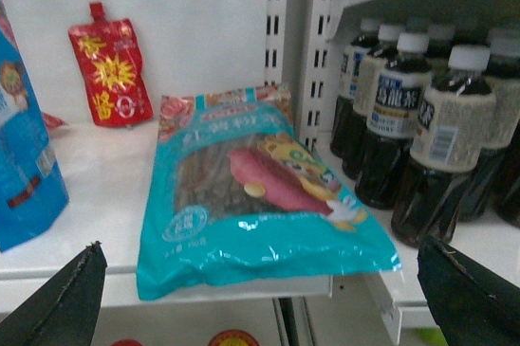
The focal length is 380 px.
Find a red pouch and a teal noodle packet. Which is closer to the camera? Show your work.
Red pouch: at (105, 46), depth: about 54.9 cm
Teal noodle packet: at (245, 208), depth: about 32.3 cm
Compare the depths: 32.3 < 54.9
Closer: teal noodle packet
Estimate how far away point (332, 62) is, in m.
0.594
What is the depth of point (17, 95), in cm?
35.3
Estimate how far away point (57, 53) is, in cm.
56.1
